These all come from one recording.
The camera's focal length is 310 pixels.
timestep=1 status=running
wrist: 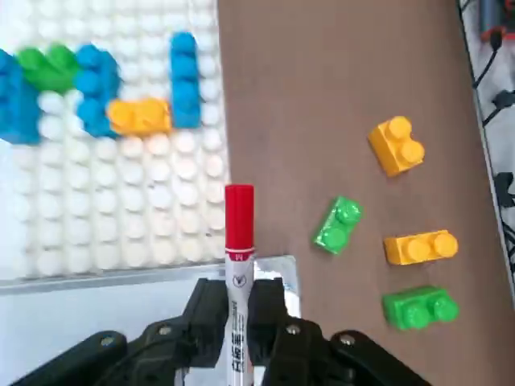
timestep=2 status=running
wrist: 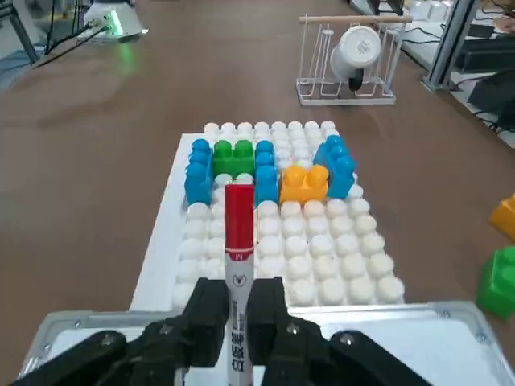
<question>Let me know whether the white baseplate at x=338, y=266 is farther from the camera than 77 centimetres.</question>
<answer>No.</answer>
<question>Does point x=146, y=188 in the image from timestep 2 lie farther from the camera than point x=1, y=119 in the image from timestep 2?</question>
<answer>No.</answer>
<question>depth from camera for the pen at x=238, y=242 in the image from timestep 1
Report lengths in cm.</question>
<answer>13.0 centimetres from the camera.</answer>
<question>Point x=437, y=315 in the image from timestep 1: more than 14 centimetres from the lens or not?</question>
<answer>Yes.</answer>
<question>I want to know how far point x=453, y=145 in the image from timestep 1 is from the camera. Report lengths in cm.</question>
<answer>41.6 centimetres or so.</answer>
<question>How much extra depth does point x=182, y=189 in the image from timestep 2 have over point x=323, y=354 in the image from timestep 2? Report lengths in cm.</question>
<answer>38.7 centimetres.</answer>
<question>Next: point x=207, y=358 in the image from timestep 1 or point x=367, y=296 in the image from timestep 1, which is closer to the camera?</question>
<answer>Pretty sure it's point x=207, y=358 in the image from timestep 1.</answer>
